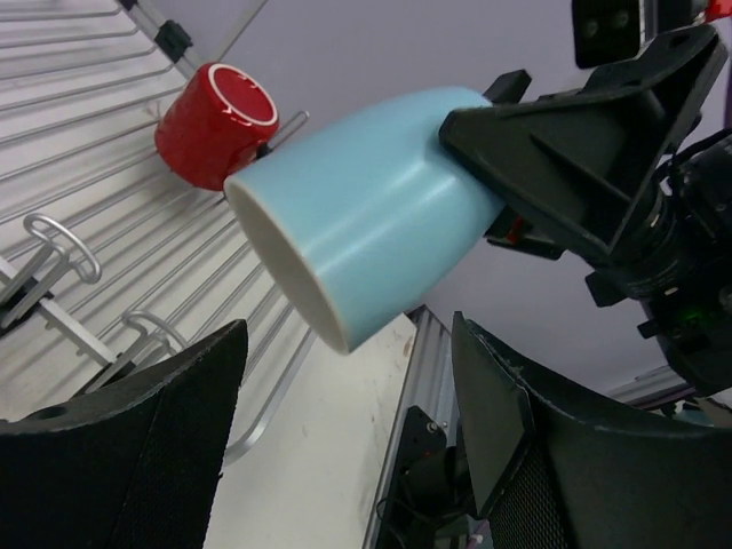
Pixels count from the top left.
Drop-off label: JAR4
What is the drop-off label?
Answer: The drop-off label is JAR4.
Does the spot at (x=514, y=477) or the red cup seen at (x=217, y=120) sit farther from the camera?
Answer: Probably the red cup seen at (x=217, y=120).
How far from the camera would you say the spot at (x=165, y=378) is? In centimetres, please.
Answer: Looks like 9.9 centimetres.
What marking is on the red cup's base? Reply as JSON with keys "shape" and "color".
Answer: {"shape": "ring", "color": "white"}
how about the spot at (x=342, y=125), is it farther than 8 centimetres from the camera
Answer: Yes
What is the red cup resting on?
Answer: A wire rack
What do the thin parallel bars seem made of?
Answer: Metal wire
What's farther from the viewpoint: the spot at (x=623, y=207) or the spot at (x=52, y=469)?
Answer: The spot at (x=623, y=207), by depth.
